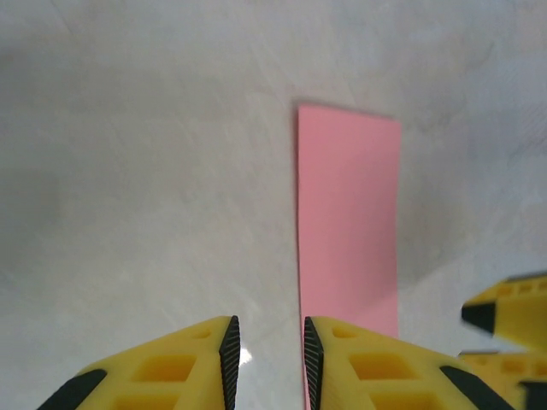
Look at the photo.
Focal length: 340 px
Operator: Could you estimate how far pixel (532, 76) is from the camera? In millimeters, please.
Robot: 423 mm, roughly.
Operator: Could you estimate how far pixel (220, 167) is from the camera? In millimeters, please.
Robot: 156 mm, roughly.
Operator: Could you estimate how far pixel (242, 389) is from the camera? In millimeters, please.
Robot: 164 mm, roughly.
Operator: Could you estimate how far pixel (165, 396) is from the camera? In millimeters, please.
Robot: 57 mm, roughly.
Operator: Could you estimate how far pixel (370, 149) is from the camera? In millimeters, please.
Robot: 223 mm, roughly.
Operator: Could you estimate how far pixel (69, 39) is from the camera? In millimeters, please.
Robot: 119 mm, roughly.
